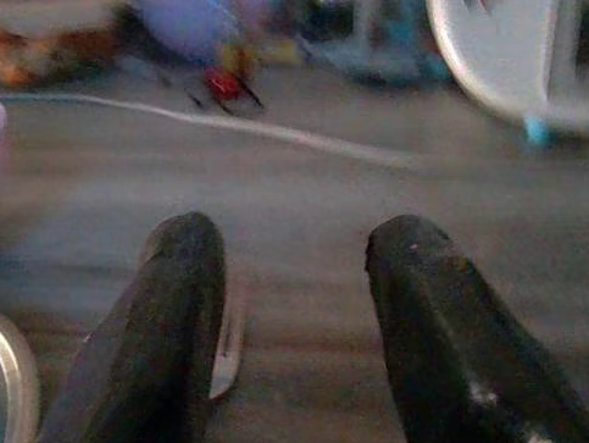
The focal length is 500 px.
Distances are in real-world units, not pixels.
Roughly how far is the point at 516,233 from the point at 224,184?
0.156 meters

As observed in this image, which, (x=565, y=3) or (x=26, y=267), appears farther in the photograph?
(x=565, y=3)

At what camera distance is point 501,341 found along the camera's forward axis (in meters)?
0.064

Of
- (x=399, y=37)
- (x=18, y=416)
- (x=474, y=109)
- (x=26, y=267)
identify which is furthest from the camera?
(x=399, y=37)

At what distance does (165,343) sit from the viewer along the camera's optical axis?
2.41 inches

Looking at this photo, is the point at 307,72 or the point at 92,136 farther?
the point at 307,72

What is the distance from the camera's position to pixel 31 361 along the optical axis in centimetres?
15.3

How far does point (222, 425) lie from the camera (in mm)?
156

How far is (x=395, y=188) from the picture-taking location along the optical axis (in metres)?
0.283

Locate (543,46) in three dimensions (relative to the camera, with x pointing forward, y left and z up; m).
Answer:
(0.326, -0.161, 0.113)

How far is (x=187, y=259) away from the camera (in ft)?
0.260

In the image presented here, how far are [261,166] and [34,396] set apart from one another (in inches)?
7.59

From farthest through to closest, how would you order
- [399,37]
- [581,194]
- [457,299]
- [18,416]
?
1. [399,37]
2. [581,194]
3. [18,416]
4. [457,299]

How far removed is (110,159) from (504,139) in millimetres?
262

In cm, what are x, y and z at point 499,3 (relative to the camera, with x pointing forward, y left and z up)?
(33.1, -13.6, 14.5)

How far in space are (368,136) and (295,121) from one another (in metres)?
0.057

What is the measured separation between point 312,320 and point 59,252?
126 millimetres

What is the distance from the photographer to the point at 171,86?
0.423 meters

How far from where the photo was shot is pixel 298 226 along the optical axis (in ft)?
0.824

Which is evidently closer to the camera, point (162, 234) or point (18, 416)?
point (162, 234)

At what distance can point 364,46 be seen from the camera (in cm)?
50.2

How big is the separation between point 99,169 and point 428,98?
0.264 metres

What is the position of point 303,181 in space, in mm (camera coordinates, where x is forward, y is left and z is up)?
(292, -5, 24)
